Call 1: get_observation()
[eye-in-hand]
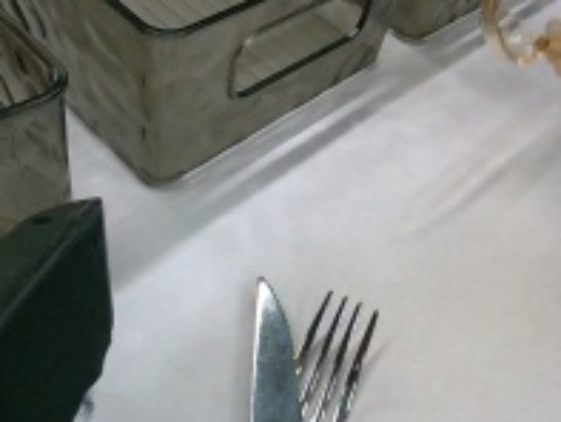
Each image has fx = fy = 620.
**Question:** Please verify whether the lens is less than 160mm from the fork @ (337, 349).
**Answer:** no

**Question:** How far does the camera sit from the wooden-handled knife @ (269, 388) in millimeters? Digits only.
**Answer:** 201

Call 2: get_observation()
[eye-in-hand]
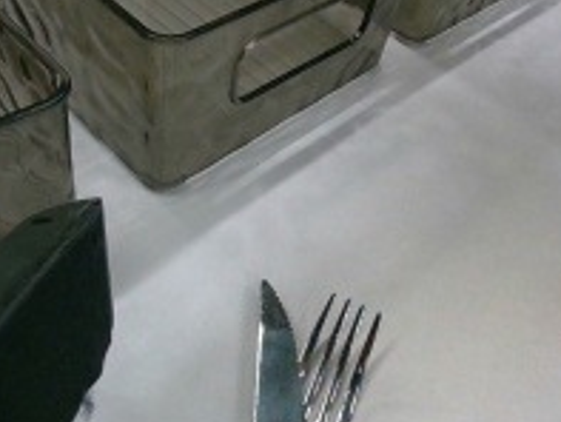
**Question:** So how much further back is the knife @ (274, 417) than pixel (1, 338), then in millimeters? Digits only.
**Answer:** 130

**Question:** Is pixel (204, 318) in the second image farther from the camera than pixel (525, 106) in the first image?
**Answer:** no

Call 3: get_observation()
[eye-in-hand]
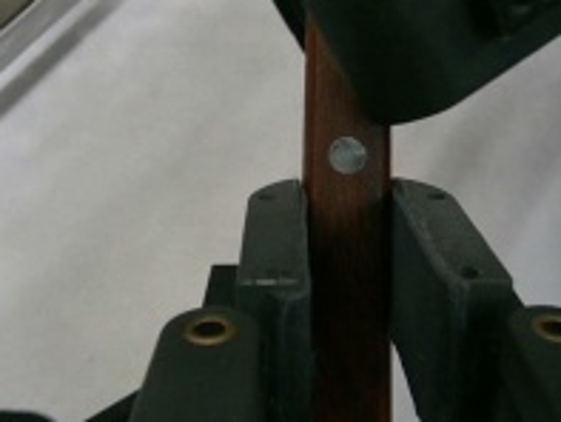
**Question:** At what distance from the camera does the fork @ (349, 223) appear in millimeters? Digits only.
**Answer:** 89

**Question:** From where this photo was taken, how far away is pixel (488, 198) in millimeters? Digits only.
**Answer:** 215

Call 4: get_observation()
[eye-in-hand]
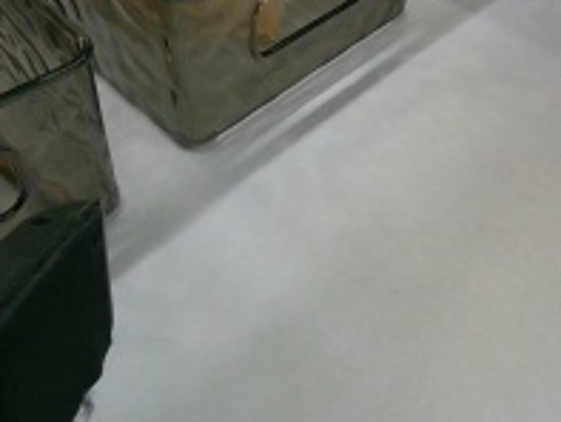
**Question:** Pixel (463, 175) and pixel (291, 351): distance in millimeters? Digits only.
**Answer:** 108

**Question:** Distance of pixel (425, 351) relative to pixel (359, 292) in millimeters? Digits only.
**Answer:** 31

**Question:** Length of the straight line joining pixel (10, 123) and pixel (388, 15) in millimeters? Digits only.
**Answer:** 202

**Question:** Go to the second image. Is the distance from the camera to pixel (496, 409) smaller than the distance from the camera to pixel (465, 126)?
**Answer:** yes

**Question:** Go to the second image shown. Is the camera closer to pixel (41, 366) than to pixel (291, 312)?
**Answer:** yes

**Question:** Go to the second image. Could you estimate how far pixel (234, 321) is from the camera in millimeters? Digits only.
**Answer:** 221

